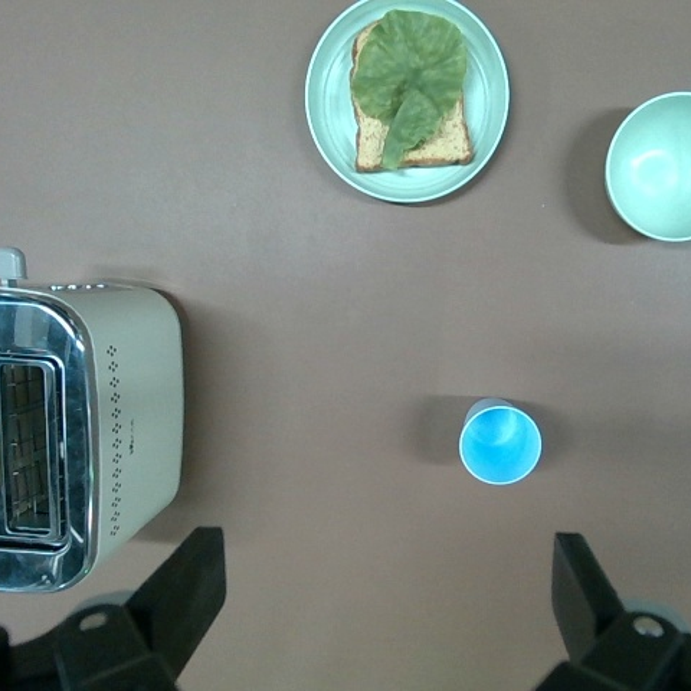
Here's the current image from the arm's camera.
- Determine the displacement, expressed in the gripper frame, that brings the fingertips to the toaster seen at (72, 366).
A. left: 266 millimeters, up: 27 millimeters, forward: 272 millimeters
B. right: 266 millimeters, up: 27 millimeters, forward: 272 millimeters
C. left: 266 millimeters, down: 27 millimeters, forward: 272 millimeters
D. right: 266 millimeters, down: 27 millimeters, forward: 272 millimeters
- A. left: 266 millimeters, up: 27 millimeters, forward: 272 millimeters
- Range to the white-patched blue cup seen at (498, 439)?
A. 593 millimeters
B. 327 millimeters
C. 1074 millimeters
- A. 593 millimeters
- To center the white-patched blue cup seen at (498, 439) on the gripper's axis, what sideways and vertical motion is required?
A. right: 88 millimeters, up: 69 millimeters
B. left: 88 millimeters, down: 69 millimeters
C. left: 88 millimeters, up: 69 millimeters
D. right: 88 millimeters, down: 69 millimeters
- D. right: 88 millimeters, down: 69 millimeters
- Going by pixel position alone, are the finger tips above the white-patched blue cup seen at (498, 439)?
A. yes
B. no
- B. no
